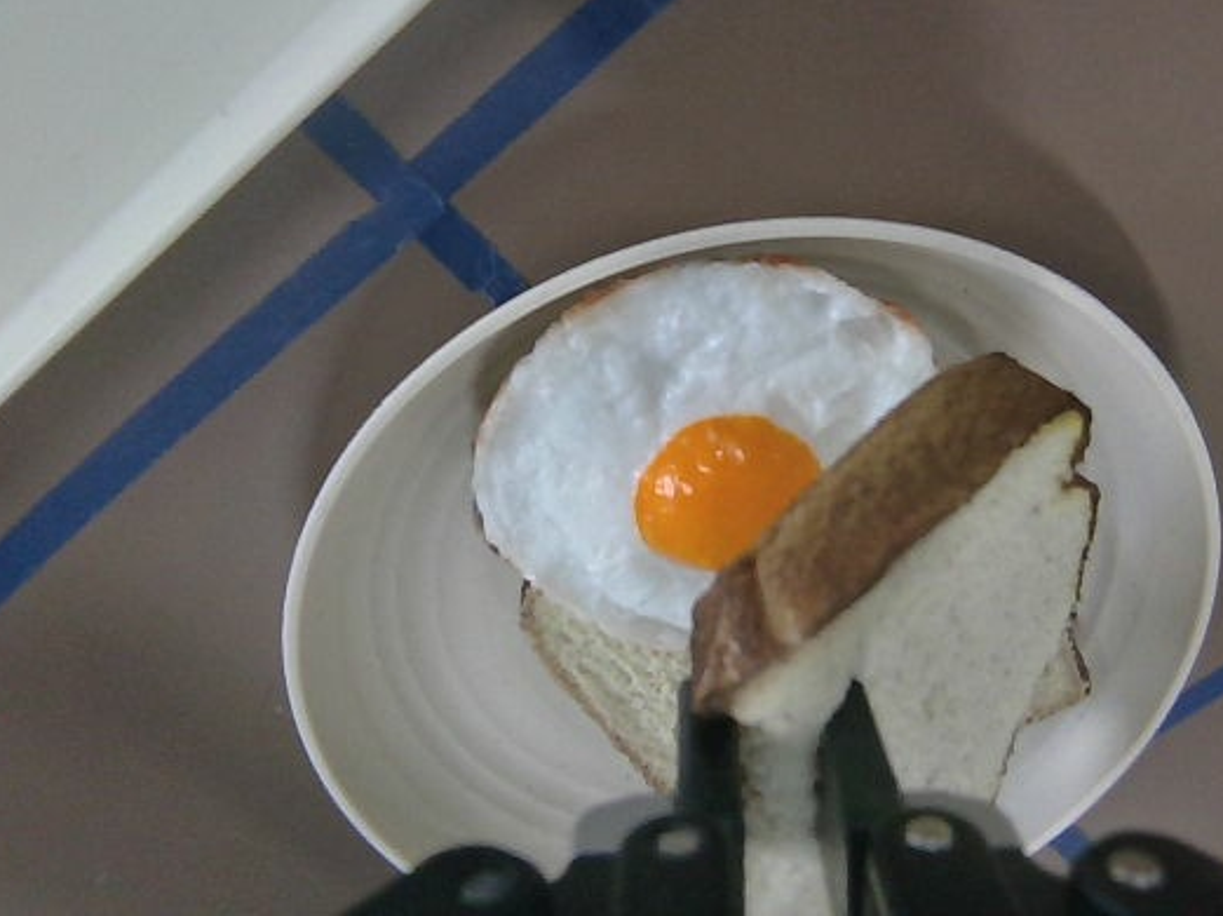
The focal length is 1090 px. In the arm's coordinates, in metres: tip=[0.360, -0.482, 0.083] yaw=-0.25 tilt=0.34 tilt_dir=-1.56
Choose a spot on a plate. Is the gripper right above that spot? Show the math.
Plate: pixel (442, 738)
Spot straight below the gripper: (772, 753)
Gap right in the image ≈ -0.064 m
Gap up in the image ≈ -0.067 m
Image right, in the arm's axes = (cos(yaw), sin(yaw)) = (cos(-0.25), sin(-0.25)) = (0.969, -0.247)
Image up, in the arm's axes = (-sin(yaw), cos(yaw)) = (0.247, 0.969)
Move = gap right * image right + gap up * image up = -0.064 * (0.969, -0.247) + (-0.067) * (0.247, 0.969) = (-0.079, -0.049) m
Target = tip + move = (0.360, -0.482) + (-0.079, -0.049) = (0.281, -0.531) m
Length of the move = sqrt((-0.079)^2 + (-0.049)^2) = 0.093 m
Lined up (within 0.02 m)? 0.093 >= 0.02, so no
